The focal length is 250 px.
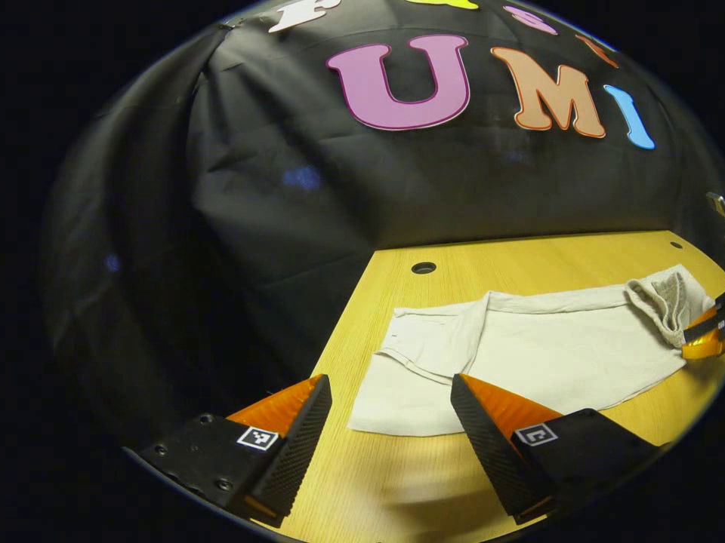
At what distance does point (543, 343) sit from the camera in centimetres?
22.8

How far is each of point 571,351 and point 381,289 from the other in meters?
0.355

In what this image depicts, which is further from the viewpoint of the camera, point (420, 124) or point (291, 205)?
point (291, 205)

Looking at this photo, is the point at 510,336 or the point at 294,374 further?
the point at 294,374

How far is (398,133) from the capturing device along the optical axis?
1.429ft

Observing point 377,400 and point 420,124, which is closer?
point 377,400

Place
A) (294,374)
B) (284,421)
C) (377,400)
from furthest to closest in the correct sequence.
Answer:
(294,374)
(377,400)
(284,421)

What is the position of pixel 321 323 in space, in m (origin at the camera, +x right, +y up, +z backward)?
(-0.136, -0.188, -0.759)

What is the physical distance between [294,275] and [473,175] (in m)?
0.542

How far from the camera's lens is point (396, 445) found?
17.3 cm

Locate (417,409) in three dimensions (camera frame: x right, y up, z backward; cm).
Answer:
(5.2, -16.3, -20.9)

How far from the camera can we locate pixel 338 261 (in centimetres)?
63.2

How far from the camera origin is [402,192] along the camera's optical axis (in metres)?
0.520

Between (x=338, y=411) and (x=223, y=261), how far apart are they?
1.898 feet

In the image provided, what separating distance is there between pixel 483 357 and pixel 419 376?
3.25 inches

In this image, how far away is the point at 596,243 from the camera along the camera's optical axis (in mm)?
404

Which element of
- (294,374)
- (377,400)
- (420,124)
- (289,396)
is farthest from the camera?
(294,374)

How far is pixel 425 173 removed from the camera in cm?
48.5

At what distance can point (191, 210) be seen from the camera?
20.43 inches

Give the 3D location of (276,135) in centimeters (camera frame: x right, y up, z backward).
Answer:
(-20.6, 35.0, -44.6)

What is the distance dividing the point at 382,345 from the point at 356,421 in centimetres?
13.4

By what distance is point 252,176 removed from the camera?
50.0cm

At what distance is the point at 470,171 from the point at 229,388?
86.9cm
